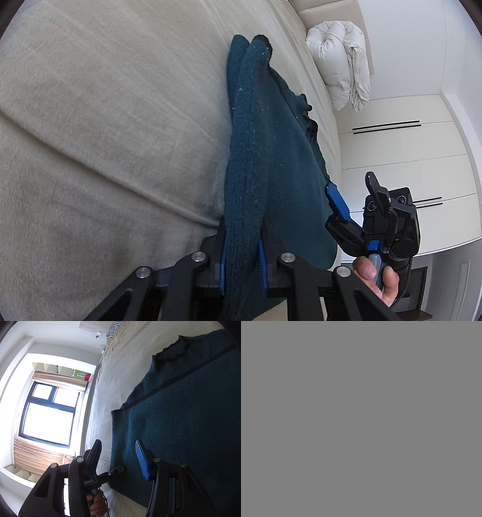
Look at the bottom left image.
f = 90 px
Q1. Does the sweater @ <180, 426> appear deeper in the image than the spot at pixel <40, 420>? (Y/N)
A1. N

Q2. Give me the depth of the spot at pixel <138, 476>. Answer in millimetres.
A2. Roughly 170 millimetres from the viewpoint.

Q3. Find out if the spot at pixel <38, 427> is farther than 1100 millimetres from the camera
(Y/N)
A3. Y

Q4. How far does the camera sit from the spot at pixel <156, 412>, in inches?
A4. 6.8 inches from the camera.

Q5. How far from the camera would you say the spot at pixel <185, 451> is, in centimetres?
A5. About 10.4 centimetres from the camera.

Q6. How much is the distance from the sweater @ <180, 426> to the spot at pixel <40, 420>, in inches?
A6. roughly 114.2 inches

